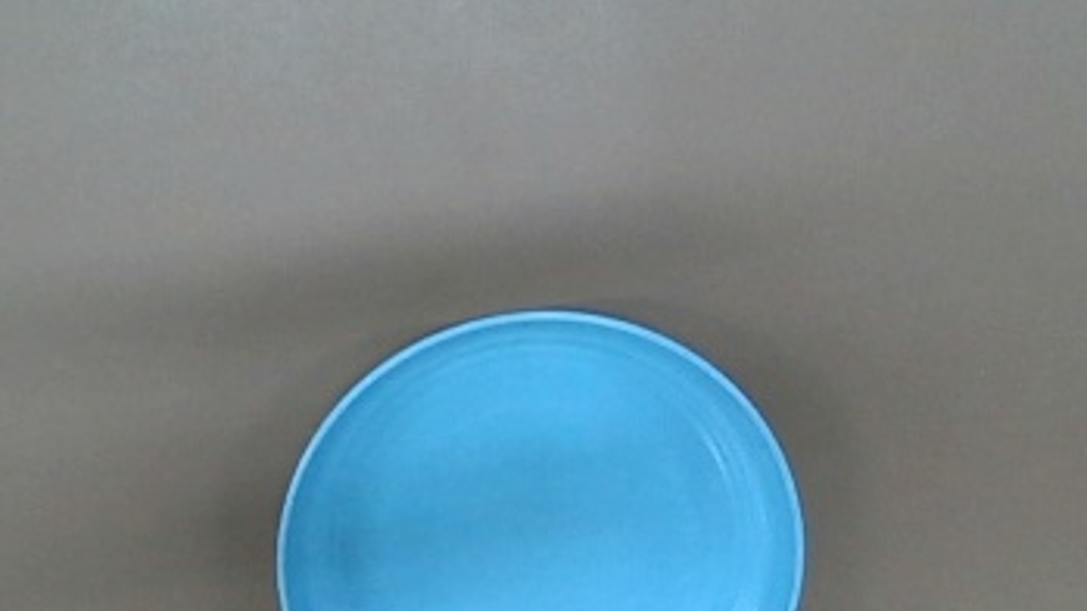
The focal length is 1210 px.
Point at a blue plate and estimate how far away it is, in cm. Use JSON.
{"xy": [543, 540], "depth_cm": 47.1}
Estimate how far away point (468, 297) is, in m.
0.451
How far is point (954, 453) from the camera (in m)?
0.473
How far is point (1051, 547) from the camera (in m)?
0.485
